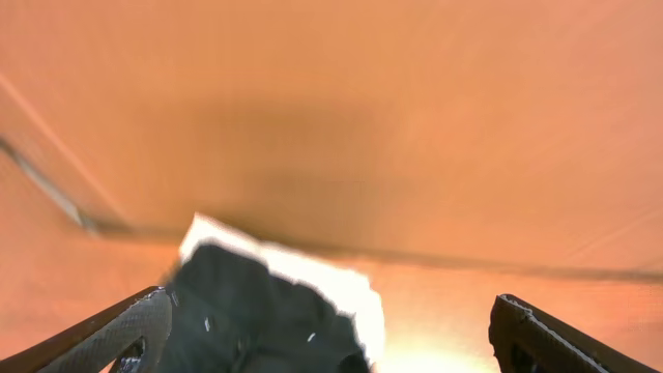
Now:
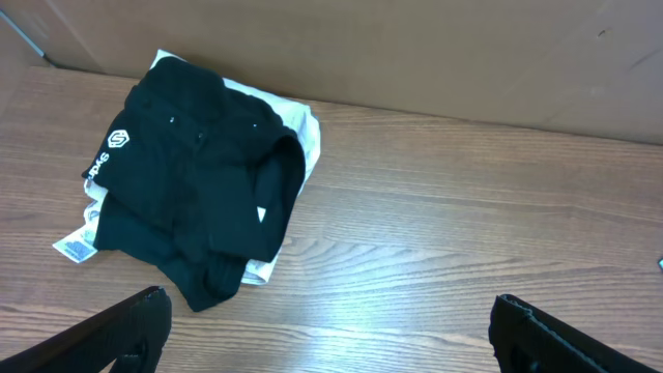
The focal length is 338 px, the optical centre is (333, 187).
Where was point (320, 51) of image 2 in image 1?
[373, 215]
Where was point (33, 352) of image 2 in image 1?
on the gripper
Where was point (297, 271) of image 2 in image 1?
out of view
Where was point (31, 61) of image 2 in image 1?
[66, 230]
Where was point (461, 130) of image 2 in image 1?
[535, 283]
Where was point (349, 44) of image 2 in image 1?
[407, 209]
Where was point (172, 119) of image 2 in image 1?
[206, 321]
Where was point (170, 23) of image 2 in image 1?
[211, 196]
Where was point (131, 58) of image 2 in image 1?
[166, 224]
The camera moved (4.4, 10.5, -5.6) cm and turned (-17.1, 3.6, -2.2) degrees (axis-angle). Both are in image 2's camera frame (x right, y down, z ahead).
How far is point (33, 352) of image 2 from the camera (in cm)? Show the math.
Same point in image 1: it moves with the camera, so can't triangulate
Depth by eye ≈ 5.9 cm
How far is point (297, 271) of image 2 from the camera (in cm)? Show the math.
Same point in image 1: out of view, so can't triangulate
Depth by eye ≈ 49.5 cm
